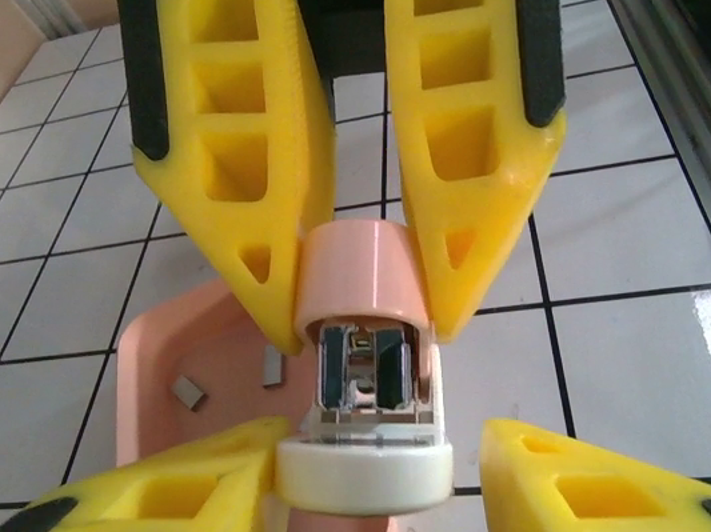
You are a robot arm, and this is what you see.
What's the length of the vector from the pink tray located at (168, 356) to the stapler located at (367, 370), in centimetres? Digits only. 30.3
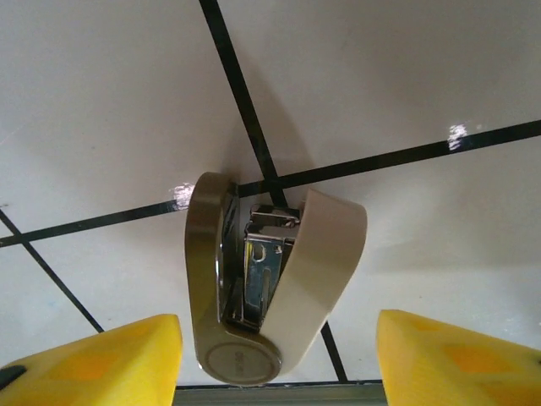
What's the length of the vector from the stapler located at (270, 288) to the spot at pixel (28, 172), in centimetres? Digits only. 8.7
